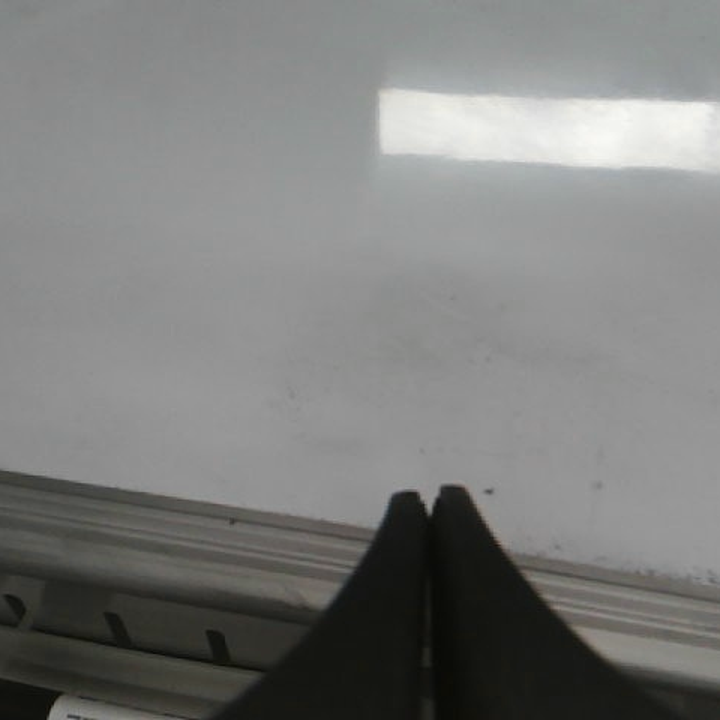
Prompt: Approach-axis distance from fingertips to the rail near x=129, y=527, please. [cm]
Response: approx. 4.5 cm

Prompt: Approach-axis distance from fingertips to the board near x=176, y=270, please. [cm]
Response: approx. 8.4 cm

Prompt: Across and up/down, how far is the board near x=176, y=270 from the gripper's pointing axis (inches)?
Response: left by 2.6 in and up by 0.9 in

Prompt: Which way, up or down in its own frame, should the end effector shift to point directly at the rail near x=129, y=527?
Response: down

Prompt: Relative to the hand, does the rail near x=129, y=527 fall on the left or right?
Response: left

